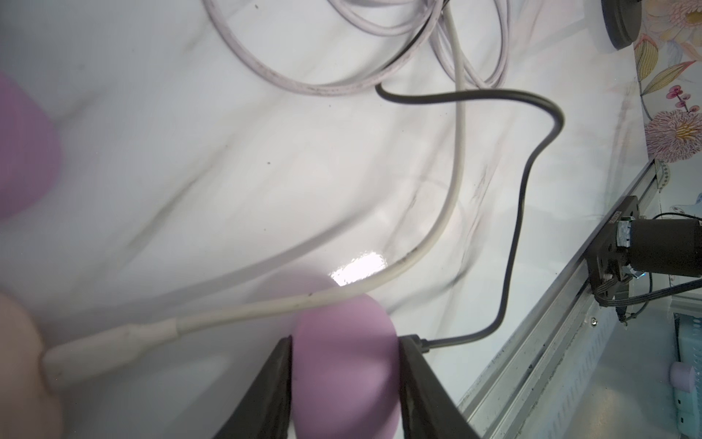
<question>whats the distance to the lilac headset at (342,383) from the gripper fingers
(Unit: inches) Answer in a sentence.</question>
<answer>I'd put it at 0.7in.</answer>
